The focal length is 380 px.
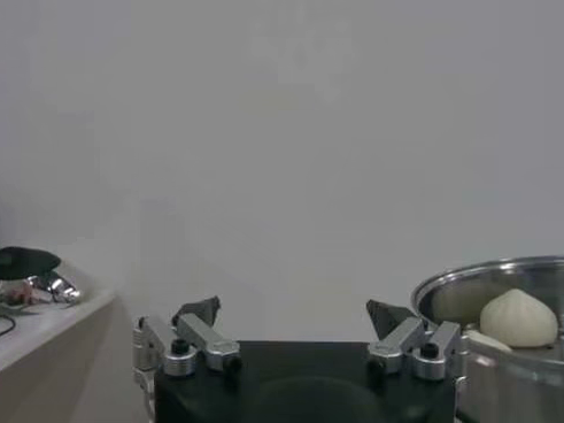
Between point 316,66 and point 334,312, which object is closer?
point 316,66

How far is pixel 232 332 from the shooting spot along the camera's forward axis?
28.05 inches

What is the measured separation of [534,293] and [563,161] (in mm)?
291

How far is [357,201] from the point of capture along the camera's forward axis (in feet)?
2.168

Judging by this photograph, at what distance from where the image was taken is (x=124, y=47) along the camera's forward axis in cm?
65.8

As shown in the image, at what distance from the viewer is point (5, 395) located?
0.755 metres

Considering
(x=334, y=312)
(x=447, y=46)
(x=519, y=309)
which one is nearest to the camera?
(x=519, y=309)

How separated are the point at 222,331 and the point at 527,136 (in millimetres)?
634

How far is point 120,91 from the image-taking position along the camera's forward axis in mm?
668

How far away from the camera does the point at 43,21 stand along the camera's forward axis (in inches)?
26.17

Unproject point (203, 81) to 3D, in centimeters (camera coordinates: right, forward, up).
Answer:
(-13.5, 65.3, 22.5)

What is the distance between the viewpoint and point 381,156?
647 millimetres

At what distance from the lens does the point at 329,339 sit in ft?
2.296

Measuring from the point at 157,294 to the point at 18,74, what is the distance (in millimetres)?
477

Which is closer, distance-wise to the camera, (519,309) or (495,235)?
(519,309)

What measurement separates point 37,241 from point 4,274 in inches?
3.95

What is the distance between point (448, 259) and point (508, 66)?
0.332 m

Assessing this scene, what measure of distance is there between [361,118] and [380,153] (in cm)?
6.7

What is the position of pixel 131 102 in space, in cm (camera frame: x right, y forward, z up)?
(-26.8, 66.9, 19.3)

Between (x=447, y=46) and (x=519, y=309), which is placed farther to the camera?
(x=447, y=46)

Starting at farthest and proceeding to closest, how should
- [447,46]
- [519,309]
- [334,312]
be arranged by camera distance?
[334,312] > [447,46] > [519,309]

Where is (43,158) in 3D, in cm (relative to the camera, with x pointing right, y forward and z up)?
(-44.4, 69.5, 9.9)

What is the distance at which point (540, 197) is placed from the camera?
634 mm
